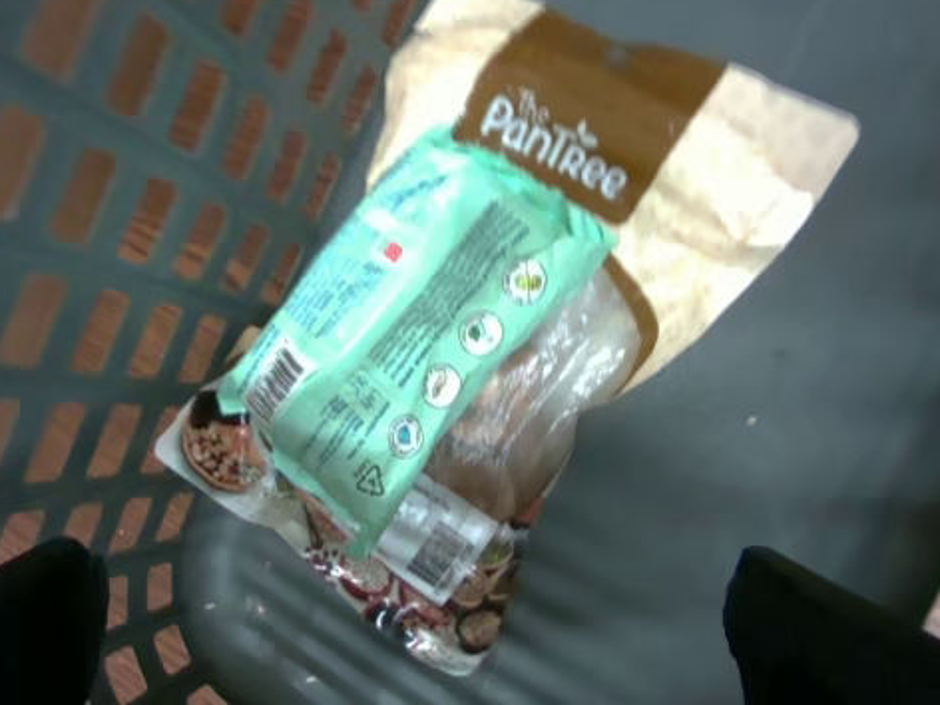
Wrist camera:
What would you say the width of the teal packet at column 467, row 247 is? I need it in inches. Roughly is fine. 3
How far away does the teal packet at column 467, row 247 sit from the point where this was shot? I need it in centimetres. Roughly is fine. 19
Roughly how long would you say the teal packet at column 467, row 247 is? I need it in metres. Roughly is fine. 0.13
